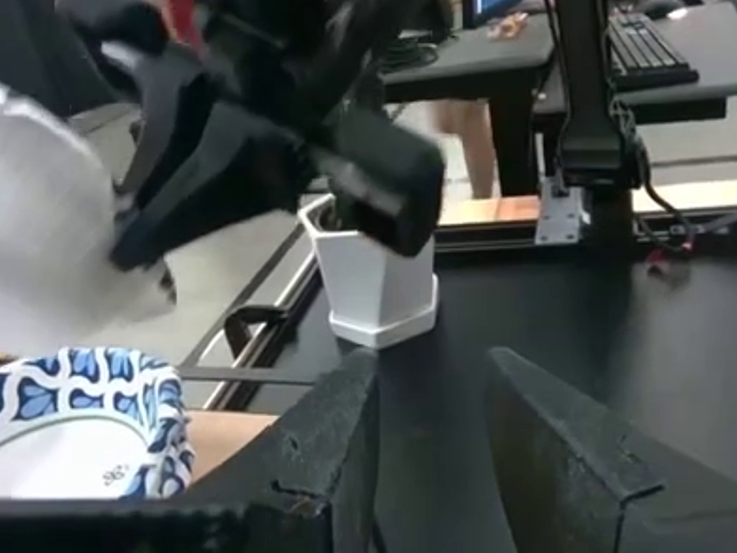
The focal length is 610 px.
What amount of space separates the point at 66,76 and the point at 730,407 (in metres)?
5.741

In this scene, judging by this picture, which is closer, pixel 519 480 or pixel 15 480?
pixel 519 480

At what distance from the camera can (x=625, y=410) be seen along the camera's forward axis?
50.3cm

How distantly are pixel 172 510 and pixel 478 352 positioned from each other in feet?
1.931

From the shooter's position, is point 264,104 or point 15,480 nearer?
point 264,104

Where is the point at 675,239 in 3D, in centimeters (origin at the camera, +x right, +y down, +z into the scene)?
(34.6, -4.1, 67.7)

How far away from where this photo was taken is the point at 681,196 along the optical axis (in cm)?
75.6

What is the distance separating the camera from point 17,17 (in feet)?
16.060

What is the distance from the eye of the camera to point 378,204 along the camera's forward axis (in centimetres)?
23.9

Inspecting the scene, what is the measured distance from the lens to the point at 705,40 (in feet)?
3.698

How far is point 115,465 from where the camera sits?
333 millimetres

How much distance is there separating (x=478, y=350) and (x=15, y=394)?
403mm

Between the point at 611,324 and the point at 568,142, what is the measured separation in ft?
0.642

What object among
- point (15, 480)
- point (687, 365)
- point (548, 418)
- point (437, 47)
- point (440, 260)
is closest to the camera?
point (548, 418)

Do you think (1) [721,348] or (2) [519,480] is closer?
(2) [519,480]

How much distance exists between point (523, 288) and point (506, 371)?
610 millimetres

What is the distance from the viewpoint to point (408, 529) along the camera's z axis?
0.452 meters

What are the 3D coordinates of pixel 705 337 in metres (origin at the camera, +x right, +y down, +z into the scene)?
(0.310, 0.056, 0.553)

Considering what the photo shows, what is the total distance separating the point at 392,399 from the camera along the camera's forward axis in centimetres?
57.8

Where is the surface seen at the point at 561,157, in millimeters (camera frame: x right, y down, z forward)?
(208, -129, 651)

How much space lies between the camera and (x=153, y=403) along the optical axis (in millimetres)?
319

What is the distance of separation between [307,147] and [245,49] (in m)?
0.045

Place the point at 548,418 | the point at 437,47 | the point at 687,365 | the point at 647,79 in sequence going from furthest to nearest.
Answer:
the point at 437,47 > the point at 647,79 > the point at 687,365 > the point at 548,418
